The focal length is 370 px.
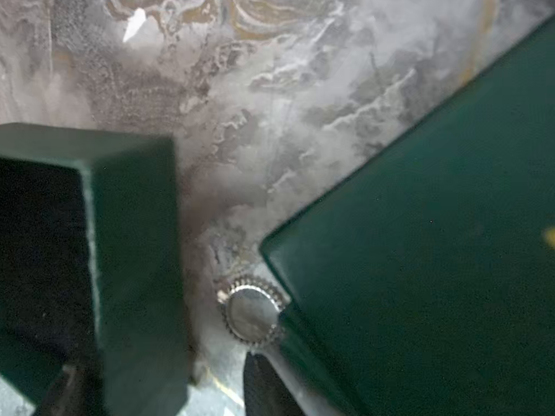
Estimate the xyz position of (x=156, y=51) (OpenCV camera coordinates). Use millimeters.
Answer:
(-41, -51, 120)

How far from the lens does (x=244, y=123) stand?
4.40 inches

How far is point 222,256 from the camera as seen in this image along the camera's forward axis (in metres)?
0.118

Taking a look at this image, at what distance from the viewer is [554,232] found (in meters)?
0.061

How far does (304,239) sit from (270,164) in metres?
0.042

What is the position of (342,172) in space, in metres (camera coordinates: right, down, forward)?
(0.015, -0.009, 0.104)

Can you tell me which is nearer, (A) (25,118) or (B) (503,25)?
(B) (503,25)

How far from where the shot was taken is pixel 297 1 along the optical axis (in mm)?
104

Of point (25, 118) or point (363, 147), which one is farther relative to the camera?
point (25, 118)

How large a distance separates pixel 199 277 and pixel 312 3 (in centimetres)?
8.3

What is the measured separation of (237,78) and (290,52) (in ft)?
0.056

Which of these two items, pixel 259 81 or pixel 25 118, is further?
pixel 25 118

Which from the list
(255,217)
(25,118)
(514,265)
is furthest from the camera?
(25,118)

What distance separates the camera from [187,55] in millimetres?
116

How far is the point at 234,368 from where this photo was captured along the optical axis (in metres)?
0.119

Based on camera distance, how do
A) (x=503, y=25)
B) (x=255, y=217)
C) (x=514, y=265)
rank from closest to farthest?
(x=514, y=265) < (x=503, y=25) < (x=255, y=217)

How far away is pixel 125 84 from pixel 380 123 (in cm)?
8.7

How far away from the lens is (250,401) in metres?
0.098

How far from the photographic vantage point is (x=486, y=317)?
64 mm

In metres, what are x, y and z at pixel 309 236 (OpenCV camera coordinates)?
(0.005, 0.005, 0.072)

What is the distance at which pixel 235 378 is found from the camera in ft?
0.391

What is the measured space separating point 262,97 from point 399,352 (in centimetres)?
6.9

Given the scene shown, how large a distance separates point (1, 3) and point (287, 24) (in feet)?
0.504
